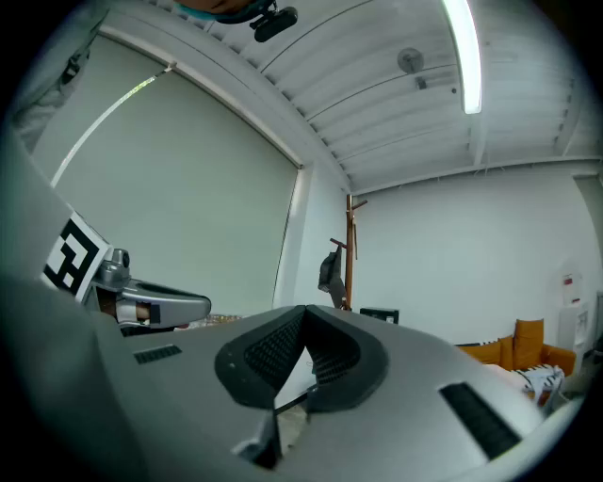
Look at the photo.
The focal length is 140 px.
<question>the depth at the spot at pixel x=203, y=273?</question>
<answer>0.82 m</answer>
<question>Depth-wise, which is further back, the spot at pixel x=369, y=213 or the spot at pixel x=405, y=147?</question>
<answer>The spot at pixel x=369, y=213</answer>
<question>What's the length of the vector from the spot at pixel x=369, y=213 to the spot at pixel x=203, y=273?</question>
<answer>2.17 m</answer>
